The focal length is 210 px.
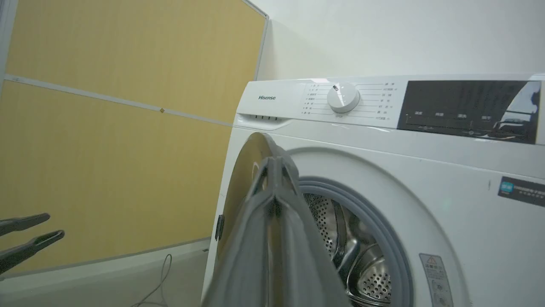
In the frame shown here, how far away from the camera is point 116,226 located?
0.891 m

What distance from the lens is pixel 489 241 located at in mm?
248

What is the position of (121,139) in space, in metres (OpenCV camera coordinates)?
(-0.609, -0.052, 0.832)

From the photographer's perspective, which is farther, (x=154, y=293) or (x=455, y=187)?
(x=154, y=293)

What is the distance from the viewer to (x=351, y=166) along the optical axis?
38.3cm

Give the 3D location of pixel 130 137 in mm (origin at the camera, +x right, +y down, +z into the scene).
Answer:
(-586, -60, 856)

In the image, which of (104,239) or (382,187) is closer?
(382,187)

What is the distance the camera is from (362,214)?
364 millimetres

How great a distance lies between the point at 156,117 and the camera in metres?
0.907

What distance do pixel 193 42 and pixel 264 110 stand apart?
26.26 inches

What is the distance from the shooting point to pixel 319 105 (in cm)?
42.6

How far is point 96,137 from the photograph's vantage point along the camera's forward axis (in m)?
0.773

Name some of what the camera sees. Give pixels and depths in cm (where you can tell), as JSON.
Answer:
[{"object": "washing machine", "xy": [383, 140], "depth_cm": 34.1}, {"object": "edge-on door", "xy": [239, 187]}]

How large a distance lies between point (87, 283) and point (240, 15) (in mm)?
1421

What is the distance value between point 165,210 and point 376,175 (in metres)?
1.011

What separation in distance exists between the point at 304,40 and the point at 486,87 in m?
0.950

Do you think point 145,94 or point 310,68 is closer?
point 145,94

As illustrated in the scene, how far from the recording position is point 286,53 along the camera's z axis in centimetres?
114.9
